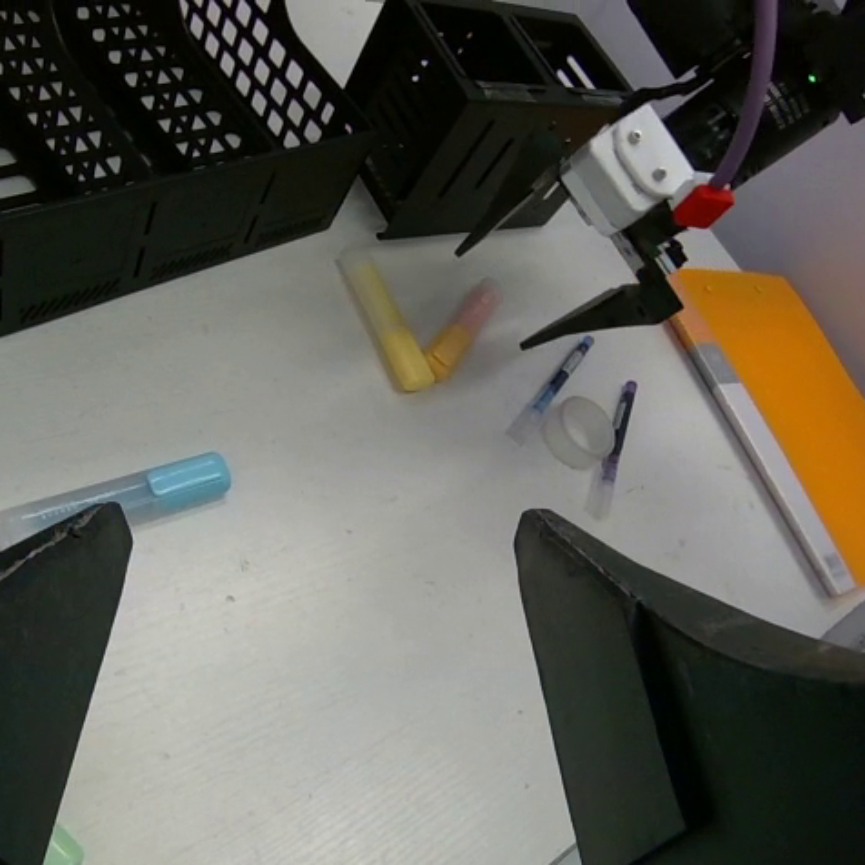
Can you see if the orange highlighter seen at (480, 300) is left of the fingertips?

no

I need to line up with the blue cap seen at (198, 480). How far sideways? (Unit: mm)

Around 71 millimetres left.

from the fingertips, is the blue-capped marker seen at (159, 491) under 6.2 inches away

no

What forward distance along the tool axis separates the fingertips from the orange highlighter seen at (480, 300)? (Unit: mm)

Around 340 millimetres forward.

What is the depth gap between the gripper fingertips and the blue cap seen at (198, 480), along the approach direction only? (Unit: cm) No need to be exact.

Looks like 14 centimetres.

